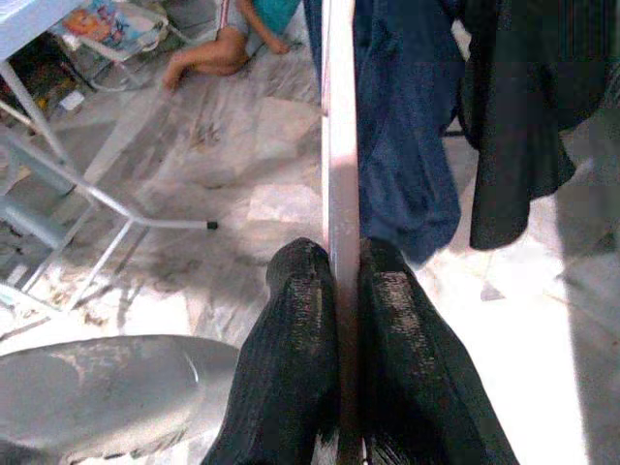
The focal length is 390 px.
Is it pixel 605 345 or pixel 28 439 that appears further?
pixel 605 345

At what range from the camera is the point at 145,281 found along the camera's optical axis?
42.62 inches

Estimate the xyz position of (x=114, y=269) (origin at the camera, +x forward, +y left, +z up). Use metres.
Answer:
(1.147, 0.577, -0.124)

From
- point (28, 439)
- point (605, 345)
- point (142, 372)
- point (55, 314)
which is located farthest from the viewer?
point (55, 314)

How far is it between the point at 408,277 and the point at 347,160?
1.11 inches

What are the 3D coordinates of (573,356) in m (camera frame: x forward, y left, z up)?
(0.728, -0.494, -0.243)

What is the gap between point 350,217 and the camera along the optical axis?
82 millimetres

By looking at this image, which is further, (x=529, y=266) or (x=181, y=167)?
(x=181, y=167)

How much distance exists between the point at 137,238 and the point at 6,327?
0.456 meters

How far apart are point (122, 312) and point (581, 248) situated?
3.684 ft

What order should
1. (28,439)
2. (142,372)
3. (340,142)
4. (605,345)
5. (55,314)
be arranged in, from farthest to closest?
(55,314) > (605,345) > (142,372) > (28,439) > (340,142)

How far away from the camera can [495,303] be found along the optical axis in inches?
32.01

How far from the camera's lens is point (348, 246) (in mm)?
80

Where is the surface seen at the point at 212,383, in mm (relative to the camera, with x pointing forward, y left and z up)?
(343, 86, -137)

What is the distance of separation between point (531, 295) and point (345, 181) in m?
0.866

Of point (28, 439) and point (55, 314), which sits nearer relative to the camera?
point (28, 439)

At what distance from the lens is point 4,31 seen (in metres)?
0.545

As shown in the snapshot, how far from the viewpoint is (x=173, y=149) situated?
1434 millimetres

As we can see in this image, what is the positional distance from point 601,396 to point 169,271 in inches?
39.29

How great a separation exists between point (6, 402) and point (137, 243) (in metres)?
1.031

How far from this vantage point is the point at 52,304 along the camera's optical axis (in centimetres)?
112.5

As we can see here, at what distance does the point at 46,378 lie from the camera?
9.51 inches

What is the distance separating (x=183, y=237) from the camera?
1.138 metres
